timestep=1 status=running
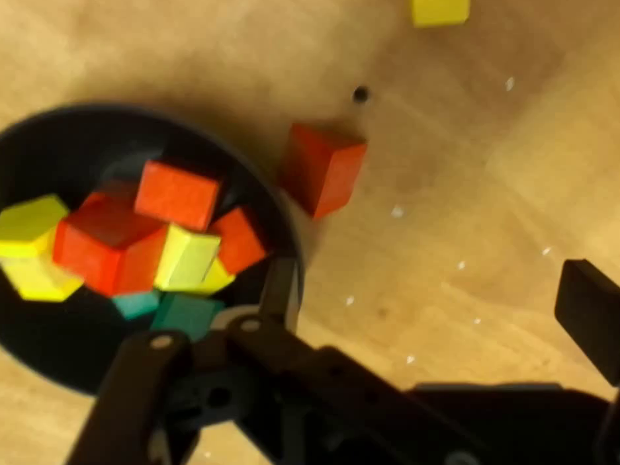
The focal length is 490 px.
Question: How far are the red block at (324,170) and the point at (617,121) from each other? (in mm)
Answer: 184 mm.

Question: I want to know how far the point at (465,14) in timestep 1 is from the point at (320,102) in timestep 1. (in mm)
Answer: 89 mm.

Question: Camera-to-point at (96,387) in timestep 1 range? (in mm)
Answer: 272 mm.

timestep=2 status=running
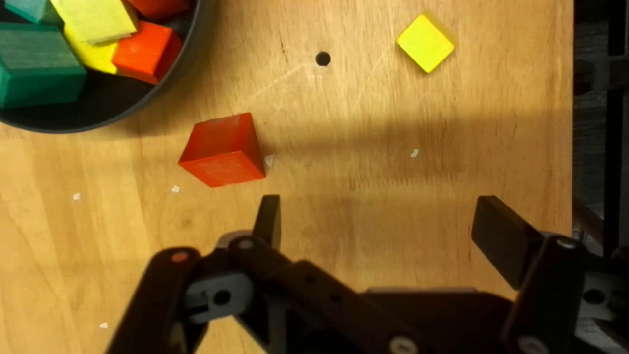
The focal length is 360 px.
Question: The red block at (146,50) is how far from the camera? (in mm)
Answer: 217 mm.

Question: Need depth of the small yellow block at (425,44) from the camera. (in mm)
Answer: 207 mm.

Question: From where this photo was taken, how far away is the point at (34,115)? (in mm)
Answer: 202 mm.

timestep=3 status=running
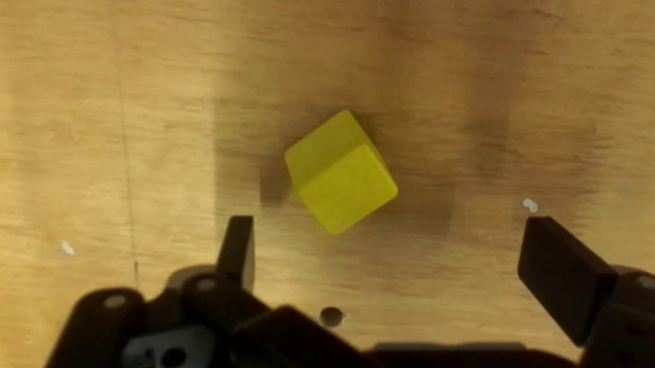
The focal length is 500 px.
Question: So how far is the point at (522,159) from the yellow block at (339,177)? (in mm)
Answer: 66 mm.

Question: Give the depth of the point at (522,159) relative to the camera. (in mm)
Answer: 175 mm.

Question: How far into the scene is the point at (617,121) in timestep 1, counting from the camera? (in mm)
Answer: 283 mm.

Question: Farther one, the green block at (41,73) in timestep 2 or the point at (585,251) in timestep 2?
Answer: The green block at (41,73) in timestep 2.

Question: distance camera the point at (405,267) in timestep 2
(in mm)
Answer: 254 mm.

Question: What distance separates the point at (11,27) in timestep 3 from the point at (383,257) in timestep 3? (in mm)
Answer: 155 mm.

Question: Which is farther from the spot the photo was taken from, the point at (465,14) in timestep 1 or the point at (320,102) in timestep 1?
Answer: The point at (320,102) in timestep 1.

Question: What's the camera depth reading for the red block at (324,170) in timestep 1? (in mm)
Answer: 255 mm.

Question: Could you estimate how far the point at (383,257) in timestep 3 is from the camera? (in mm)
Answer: 189 mm.

